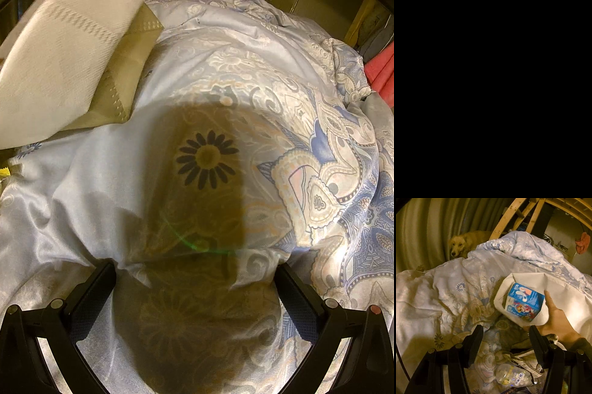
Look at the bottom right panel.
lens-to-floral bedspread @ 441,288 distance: 22.7 cm.
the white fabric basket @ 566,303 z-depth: 25.2 cm.
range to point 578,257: 171.2 cm.
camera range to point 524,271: 45.1 cm.
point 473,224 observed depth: 120.9 cm.
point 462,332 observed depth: 19.8 cm.
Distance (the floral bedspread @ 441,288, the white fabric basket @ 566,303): 37.3 cm.
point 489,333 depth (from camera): 22.9 cm.
